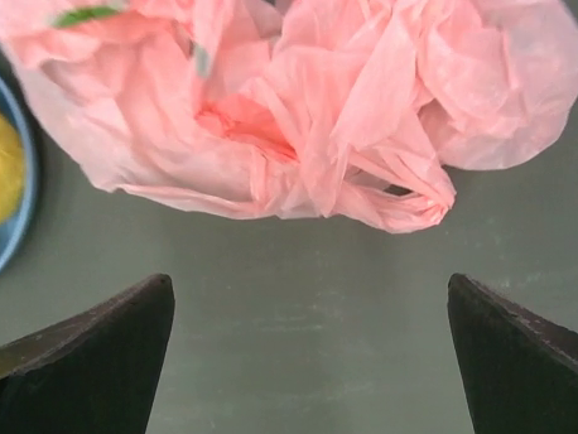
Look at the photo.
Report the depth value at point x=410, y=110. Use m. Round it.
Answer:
0.24 m.
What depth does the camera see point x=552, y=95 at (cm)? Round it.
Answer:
I'd say 23 cm.
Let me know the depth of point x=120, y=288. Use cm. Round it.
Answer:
Depth: 36 cm.
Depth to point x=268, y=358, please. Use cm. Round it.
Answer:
33 cm or so.
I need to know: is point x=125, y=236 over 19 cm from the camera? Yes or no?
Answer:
Yes.
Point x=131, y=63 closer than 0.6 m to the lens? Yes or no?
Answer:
Yes.
